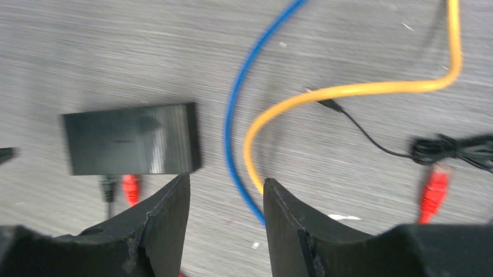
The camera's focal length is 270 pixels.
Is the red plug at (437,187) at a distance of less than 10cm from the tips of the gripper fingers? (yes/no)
no
